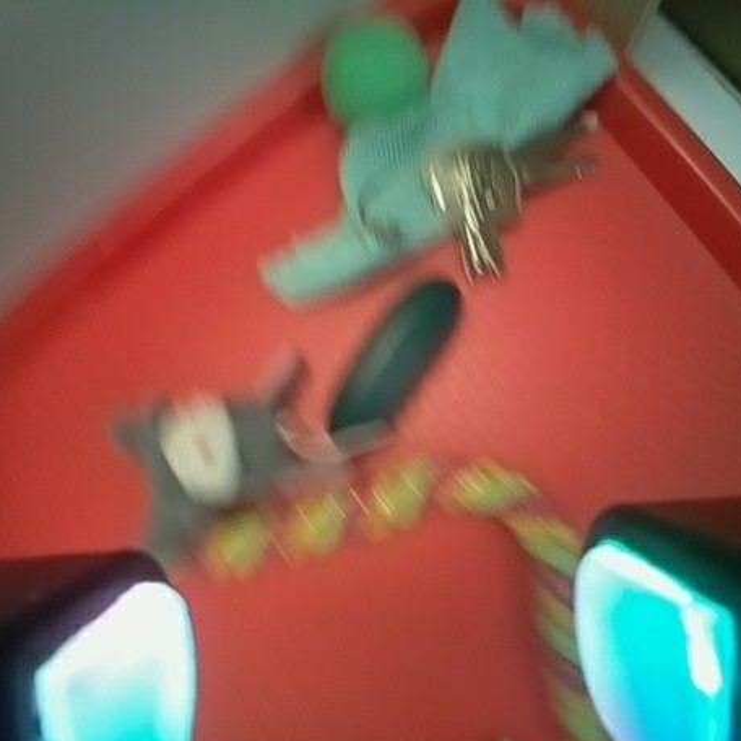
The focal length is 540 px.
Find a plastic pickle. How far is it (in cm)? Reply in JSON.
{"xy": [395, 353], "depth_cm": 20.6}
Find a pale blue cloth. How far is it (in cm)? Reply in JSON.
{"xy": [454, 147], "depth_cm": 20.8}
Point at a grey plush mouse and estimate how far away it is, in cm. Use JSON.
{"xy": [210, 455], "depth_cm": 19.9}
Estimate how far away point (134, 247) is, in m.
0.23
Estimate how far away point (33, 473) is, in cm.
23.2
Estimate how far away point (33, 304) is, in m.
0.23
